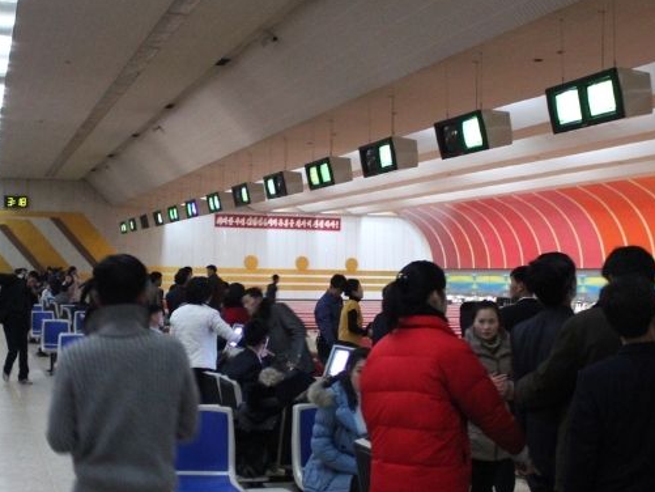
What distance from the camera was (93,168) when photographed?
29060mm

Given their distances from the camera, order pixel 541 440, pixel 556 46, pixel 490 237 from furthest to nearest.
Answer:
1. pixel 490 237
2. pixel 556 46
3. pixel 541 440

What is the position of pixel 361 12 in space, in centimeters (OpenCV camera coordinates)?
(35, -242, 1005)

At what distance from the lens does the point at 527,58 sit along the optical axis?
1098 centimetres

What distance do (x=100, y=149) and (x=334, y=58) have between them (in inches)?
562

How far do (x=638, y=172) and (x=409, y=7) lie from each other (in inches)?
545

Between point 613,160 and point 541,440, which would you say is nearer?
point 541,440

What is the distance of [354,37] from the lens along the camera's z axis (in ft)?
34.7

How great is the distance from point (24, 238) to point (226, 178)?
12.9 m

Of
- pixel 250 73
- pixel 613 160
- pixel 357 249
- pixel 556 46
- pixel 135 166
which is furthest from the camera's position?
pixel 357 249

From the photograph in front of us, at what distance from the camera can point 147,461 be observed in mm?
2591

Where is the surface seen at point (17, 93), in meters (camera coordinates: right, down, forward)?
(-5.41, -2.66, 16.46)

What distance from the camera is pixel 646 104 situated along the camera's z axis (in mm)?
8893

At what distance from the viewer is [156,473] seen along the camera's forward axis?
8.50 feet

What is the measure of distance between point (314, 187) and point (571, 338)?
13464mm

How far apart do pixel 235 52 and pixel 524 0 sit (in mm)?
6197

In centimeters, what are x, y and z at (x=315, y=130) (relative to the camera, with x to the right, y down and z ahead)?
(-20, -191, 1591)

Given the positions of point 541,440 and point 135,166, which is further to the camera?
point 135,166

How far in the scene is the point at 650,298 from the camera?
3.14 metres

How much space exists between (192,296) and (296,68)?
545 cm

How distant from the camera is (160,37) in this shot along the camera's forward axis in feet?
41.1

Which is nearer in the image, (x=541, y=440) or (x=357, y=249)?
(x=541, y=440)

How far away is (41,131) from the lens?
69.3 ft
